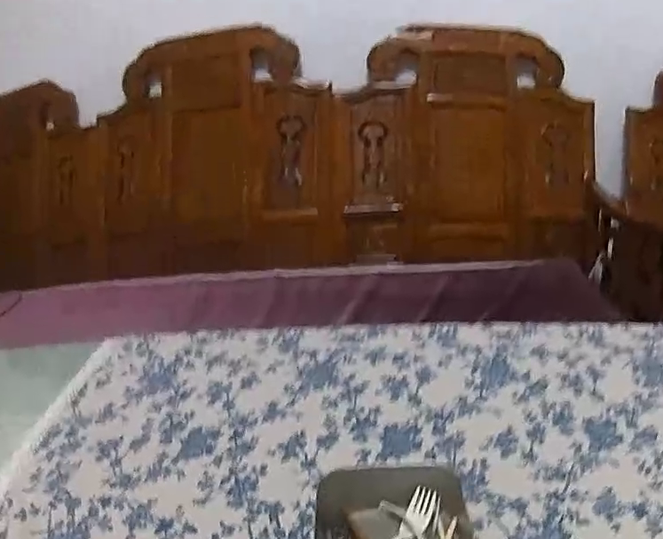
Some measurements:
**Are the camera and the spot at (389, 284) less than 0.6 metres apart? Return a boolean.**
False

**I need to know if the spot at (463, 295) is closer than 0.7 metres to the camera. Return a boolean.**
False

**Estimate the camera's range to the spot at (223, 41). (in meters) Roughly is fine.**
1.4 metres, roughly.

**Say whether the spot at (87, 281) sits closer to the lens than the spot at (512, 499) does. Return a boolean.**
False

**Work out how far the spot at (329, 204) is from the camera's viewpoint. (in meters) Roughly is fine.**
The spot at (329, 204) sits about 1.5 metres away.

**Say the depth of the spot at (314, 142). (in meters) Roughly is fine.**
The depth is 1.5 metres.

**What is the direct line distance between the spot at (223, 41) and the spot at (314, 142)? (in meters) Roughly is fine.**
Straight line: 0.4 metres.

